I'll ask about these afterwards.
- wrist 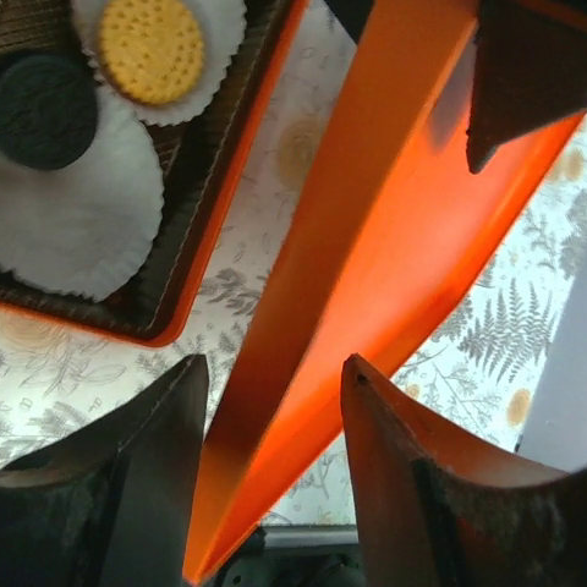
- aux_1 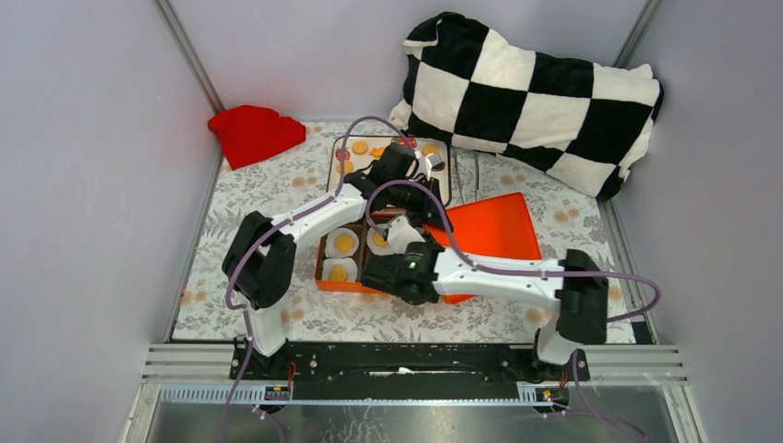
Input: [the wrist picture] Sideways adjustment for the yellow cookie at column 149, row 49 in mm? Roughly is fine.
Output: 55mm left
